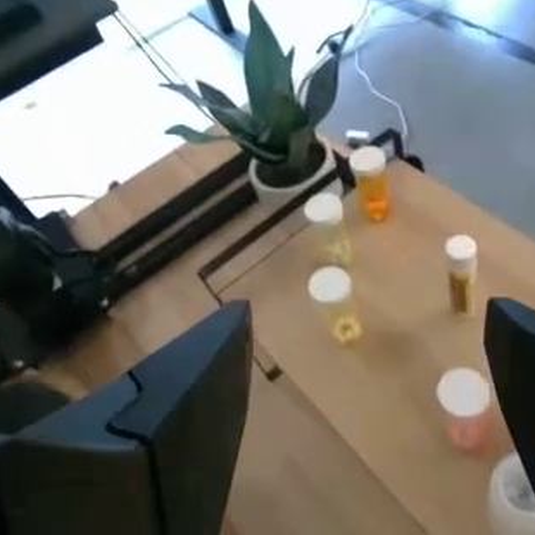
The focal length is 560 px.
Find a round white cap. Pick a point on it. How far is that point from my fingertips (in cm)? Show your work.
Where the fingertips would meet: pixel (377, 322), depth ≈ 10.9 cm
Round white cap: pixel (461, 387), depth ≈ 28.9 cm
Ahead = object depth - fingertip depth = 28.9 - 10.9 = 18.0 cm
Right of the fingertips ≈ 6.1 cm
Down from the fingertips ≈ 6.5 cm
Straight-line distance = sqrt(ahead^2 + right^2 + down^2) = sqrt(18.0^2 + 6.1^2 + 6.5^2) = 20.1 cm
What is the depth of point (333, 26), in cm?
261.2
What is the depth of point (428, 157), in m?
1.92
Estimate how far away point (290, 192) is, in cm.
60.8
